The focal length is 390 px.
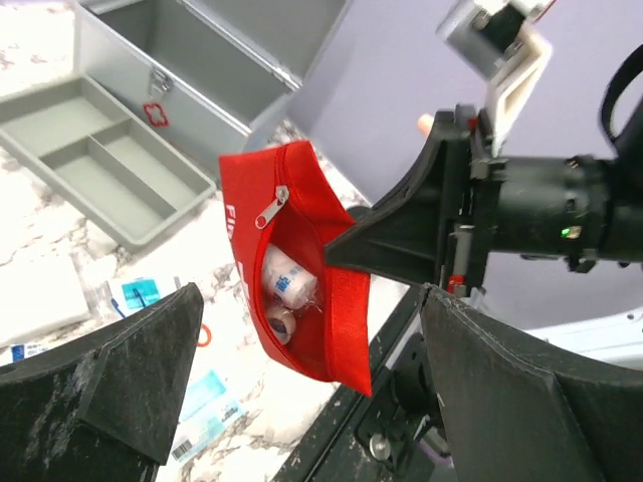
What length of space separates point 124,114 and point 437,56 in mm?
462

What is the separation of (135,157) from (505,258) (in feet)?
2.055

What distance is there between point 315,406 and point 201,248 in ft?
0.796

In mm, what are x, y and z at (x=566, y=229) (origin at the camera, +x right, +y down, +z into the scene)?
(125, -8, 202)

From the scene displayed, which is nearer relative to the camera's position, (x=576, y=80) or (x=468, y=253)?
(x=468, y=253)

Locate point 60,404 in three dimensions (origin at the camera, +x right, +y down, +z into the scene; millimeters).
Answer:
(-48, 29, 71)

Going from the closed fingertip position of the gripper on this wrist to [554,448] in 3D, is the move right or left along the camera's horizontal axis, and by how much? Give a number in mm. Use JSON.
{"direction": "right", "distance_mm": 44}

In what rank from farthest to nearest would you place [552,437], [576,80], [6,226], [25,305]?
[576,80] → [6,226] → [25,305] → [552,437]

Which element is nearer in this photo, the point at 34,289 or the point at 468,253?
the point at 468,253

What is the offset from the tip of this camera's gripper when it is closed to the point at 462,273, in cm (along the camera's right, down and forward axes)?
(8.6, -0.3, 7.6)

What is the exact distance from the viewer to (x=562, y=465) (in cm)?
6.4

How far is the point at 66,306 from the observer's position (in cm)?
37.4

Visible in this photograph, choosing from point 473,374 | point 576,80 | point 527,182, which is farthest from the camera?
point 576,80

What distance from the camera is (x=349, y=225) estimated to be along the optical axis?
26.2 centimetres

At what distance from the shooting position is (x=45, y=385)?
6.8cm

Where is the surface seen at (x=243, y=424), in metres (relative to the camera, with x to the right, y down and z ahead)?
(-0.087, 0.192, 0.421)

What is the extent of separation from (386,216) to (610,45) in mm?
470

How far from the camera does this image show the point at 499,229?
8.30 inches

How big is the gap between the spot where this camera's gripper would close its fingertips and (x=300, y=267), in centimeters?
14.3

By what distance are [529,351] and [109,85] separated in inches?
23.19

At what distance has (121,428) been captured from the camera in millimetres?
92

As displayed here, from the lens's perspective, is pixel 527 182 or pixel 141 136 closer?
pixel 527 182

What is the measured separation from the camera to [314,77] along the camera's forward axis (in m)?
0.722

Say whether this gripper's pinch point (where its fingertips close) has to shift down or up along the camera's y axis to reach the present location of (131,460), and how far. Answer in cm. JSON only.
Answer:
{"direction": "down", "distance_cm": 3.5}

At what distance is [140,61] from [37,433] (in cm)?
50.9

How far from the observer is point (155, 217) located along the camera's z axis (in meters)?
0.493

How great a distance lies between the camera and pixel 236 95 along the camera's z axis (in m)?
0.634
